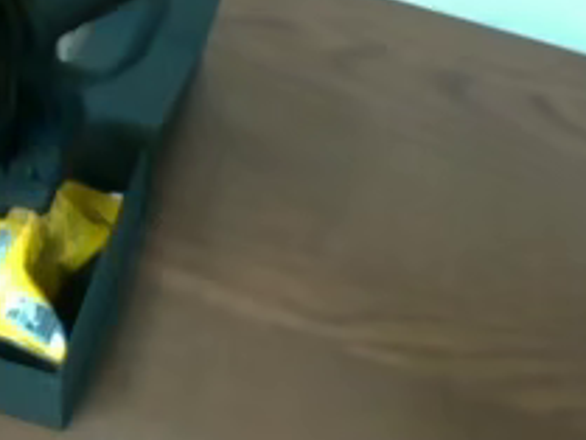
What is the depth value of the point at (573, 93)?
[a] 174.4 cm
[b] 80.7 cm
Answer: b
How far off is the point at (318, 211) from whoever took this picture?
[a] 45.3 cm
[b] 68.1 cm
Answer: b
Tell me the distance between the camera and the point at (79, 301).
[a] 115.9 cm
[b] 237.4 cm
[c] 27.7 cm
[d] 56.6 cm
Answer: d
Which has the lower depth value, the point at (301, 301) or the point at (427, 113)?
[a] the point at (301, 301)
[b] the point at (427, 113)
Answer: a
